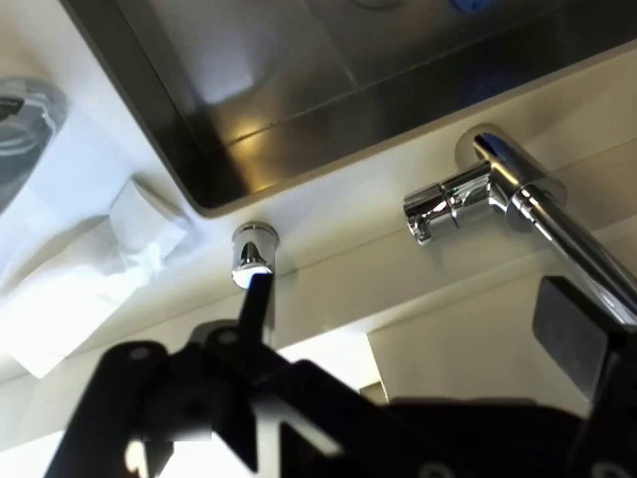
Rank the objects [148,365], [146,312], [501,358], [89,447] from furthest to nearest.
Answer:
[146,312] > [501,358] > [148,365] > [89,447]

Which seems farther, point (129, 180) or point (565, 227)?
point (129, 180)

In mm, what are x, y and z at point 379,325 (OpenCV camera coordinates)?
(57, 82, 459)

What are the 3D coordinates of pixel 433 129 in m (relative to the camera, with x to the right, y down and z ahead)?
(0.110, -0.105, 0.469)

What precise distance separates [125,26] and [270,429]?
0.523 metres

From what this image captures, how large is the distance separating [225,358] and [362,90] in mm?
544

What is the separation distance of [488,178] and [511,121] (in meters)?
0.094

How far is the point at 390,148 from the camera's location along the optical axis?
47.0 cm

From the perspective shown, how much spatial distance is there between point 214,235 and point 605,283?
0.338m

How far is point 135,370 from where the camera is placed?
0.100 metres

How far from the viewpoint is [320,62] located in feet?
1.894

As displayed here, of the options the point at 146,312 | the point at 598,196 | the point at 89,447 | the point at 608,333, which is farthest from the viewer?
the point at 146,312

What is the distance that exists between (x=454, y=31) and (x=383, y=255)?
0.292 meters

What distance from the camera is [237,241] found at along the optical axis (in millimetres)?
477

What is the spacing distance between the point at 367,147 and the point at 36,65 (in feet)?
0.947

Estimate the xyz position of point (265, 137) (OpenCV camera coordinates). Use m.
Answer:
(-0.065, -0.125, 0.599)

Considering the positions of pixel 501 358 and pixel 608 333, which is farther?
pixel 501 358

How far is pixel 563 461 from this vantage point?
0.269 ft

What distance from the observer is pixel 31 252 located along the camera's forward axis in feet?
1.528

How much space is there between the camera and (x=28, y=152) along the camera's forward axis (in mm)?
338

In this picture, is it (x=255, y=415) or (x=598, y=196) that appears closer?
(x=255, y=415)

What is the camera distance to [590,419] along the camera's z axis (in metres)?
0.080

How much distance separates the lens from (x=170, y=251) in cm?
46.4
